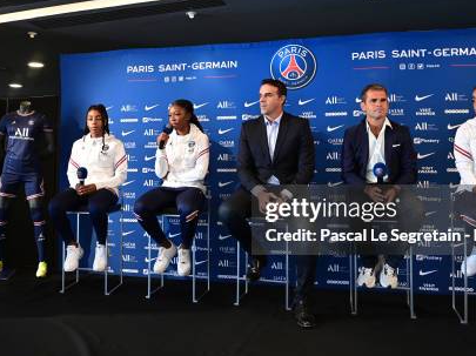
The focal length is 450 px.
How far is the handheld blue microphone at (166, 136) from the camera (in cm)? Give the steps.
Edges: (170, 125), (158, 148)
True span parallel to the image plane ≈ 22.0 cm
Apparent span = √((170 − 158)² + (148 − 125)²) = 26 px
Depth = focal length × true span ÷ apparent span = 450 × 22.0 ÷ 26 = 380.8 cm
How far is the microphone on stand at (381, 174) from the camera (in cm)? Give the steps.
Edges: (380, 162), (380, 184)
True span parallel to the image plane ≈ 15.0 cm
Apparent span = 184 − 162 = 22 px
Depth = focal length × true span ÷ apparent span = 450 × 15.0 ÷ 22 = 306.8 cm
